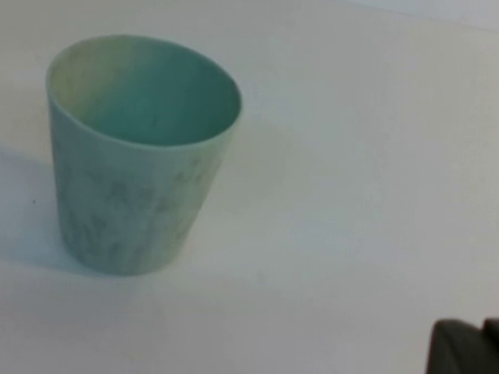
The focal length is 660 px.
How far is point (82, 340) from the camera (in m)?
0.28
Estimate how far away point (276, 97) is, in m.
0.45
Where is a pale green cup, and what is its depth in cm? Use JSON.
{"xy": [138, 153], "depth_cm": 24.0}
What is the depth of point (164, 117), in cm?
30.9
